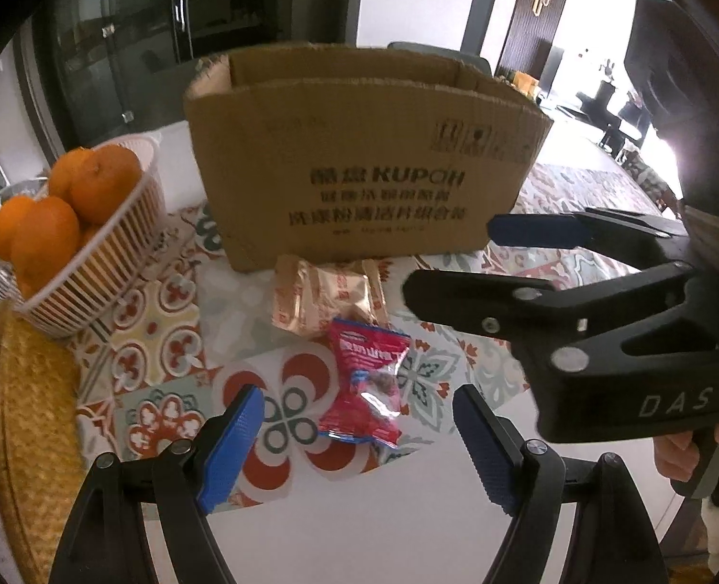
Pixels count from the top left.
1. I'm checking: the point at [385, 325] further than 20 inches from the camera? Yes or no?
no
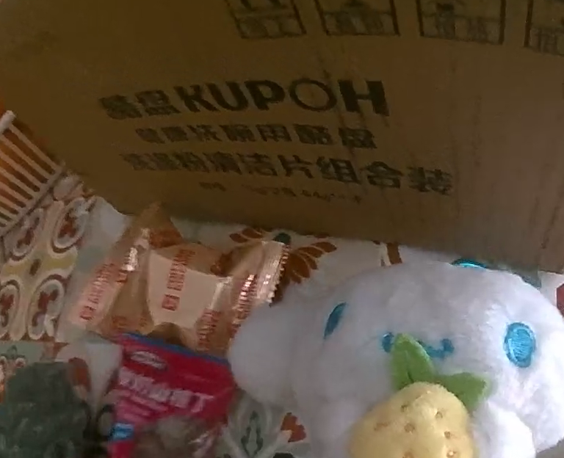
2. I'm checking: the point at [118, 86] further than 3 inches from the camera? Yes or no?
yes
